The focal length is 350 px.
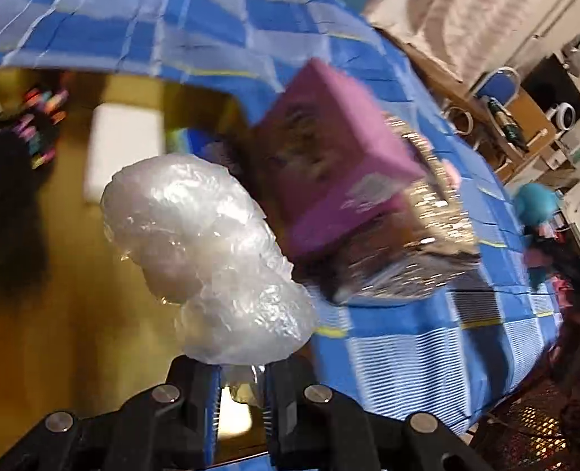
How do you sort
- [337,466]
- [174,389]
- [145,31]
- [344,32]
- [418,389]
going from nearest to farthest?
[337,466]
[174,389]
[418,389]
[145,31]
[344,32]

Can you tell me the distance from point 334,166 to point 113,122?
7.04 inches

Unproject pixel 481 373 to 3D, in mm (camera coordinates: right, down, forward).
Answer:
(240, 165, 354)

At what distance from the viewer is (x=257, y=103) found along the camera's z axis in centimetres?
38.6

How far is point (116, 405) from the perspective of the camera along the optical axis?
163 mm

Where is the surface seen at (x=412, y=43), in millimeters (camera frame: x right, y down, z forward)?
(531, -781, 1208)

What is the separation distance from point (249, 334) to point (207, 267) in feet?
0.074

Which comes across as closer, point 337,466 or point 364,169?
point 337,466

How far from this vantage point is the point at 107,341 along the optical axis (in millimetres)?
179

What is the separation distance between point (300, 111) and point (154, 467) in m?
0.225

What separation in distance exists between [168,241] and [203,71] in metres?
0.356

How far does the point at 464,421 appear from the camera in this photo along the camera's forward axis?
0.308 meters

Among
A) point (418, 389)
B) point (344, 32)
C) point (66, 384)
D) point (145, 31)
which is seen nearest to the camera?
point (66, 384)

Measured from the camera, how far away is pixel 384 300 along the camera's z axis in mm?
289

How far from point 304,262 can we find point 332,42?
57.9cm

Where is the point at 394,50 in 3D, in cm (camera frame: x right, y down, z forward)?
(30.6, -50.8, 83.6)

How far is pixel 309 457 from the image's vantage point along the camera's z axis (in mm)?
64

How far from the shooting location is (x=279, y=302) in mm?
92

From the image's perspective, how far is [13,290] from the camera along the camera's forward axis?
16.0 cm

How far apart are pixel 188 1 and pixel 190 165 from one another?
1.870 ft

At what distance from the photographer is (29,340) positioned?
0.500ft

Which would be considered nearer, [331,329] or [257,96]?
[331,329]

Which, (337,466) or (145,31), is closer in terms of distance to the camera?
(337,466)
